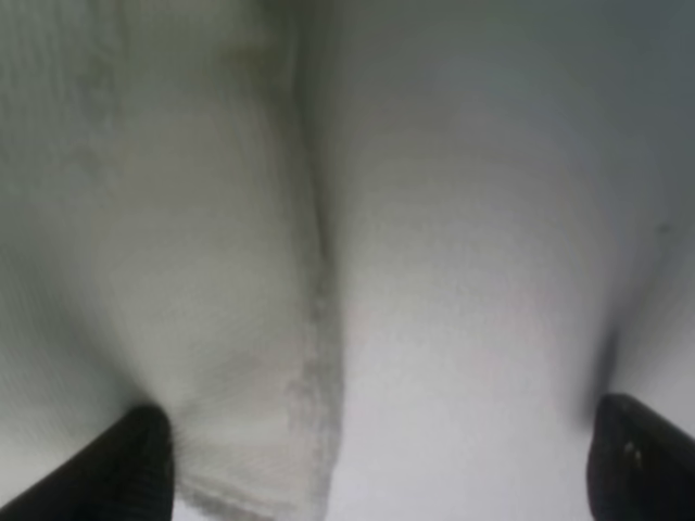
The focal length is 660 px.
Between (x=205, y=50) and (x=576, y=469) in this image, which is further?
(x=576, y=469)

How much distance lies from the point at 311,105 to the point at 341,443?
0.213 ft

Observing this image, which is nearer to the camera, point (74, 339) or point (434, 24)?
point (434, 24)

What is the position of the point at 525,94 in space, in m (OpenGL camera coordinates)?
(0.025, 0.023, -0.092)

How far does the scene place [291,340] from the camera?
0.113m

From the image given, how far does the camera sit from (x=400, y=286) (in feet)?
0.354

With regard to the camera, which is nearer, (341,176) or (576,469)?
(341,176)

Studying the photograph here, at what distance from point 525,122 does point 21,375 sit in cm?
9.5

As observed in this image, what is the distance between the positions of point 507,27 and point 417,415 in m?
0.069

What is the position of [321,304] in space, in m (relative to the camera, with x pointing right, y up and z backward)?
(-0.004, -0.008, -0.109)

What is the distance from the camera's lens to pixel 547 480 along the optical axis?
13.0 centimetres

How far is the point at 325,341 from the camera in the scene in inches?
4.46

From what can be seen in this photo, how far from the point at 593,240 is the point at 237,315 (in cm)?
5.9

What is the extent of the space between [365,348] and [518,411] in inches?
1.25

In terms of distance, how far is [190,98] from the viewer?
92 mm

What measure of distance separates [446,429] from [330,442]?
0.86 inches

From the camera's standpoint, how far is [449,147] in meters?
0.096

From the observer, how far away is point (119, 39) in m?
0.088

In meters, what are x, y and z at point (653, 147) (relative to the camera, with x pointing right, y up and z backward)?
(0.044, 0.016, -0.096)

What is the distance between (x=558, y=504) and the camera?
13.3 cm

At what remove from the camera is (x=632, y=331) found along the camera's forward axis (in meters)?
0.113
